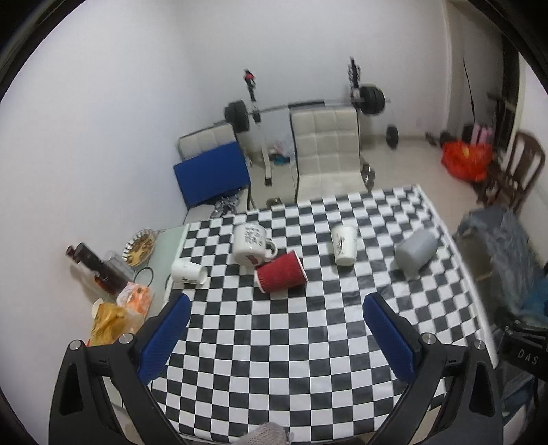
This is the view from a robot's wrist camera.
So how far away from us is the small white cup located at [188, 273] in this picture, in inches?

Depth: 21.4 inches.

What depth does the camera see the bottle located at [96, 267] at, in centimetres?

Around 45.4 centimetres.

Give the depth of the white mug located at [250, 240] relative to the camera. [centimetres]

About 53.8 centimetres.

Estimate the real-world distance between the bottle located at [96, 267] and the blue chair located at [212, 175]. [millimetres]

948 millimetres

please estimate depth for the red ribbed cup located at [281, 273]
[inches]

I'd estimate 18.7 inches.

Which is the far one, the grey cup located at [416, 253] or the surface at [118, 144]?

The farther one is the surface at [118, 144].

